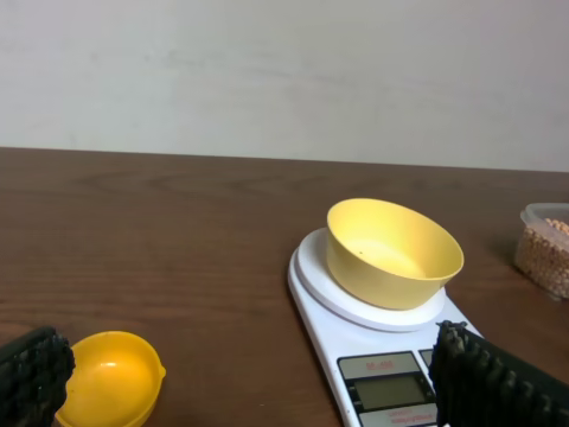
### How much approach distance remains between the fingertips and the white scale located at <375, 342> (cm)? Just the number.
15.7

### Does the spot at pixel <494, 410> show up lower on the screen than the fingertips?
Yep.

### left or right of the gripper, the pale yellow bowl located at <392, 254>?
right

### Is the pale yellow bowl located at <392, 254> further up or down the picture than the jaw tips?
Up.

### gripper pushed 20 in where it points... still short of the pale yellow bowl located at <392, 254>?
Nope.

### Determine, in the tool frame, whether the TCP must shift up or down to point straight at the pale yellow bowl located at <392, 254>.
down

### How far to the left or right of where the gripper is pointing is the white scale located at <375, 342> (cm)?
9.5 to the right

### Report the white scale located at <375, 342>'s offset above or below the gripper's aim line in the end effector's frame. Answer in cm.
15.1 down

